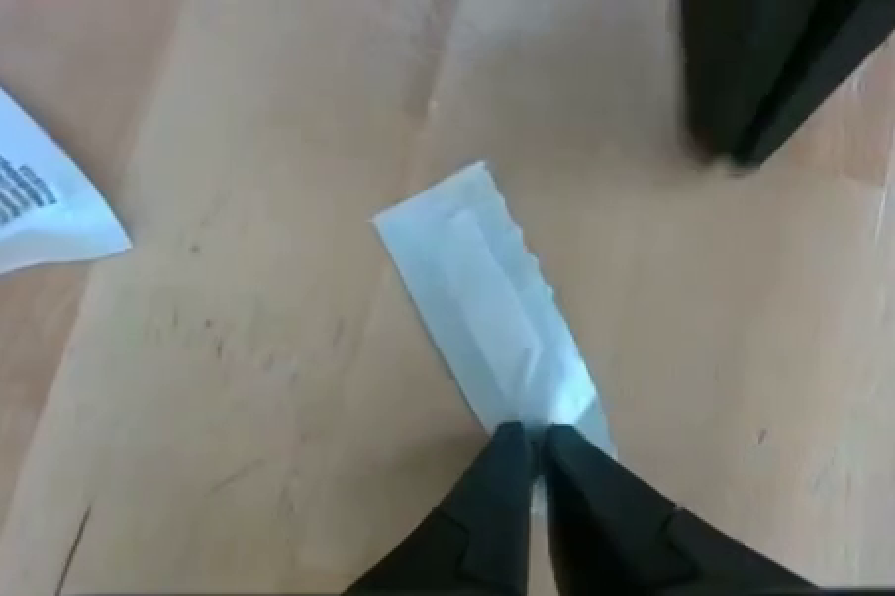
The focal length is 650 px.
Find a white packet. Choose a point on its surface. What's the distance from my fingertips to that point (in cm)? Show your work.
Where the fingertips would meet: pixel (550, 464), depth: about 10.9 cm
White packet: pixel (480, 290), depth: about 9.5 cm
Ahead = object depth - fingertip depth = 9.5 - 10.9 = -1.4 cm
Right of the fingertips: about -1.2 cm
Down from the fingertips: about -2.8 cm
Distance = sqrt(ahead^2 + right^2 + down^2) = sqrt((-1.4)^2 + (-1.2)^2 + (-2.8)^2) = 3.4 cm
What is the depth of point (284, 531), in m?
0.089
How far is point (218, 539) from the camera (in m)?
0.088
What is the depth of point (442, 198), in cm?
9.4
